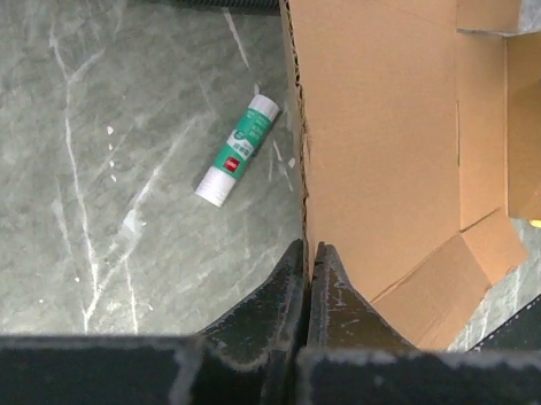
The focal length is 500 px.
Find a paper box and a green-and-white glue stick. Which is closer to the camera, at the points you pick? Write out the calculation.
Paper box: at (433, 125), depth ~ 38.2 cm
Green-and-white glue stick: at (247, 134), depth ~ 33.5 cm
Depths: 33.5 < 38.2
Answer: green-and-white glue stick
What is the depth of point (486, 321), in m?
0.51
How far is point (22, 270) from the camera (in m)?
0.29
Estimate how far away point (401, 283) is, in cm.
35.1
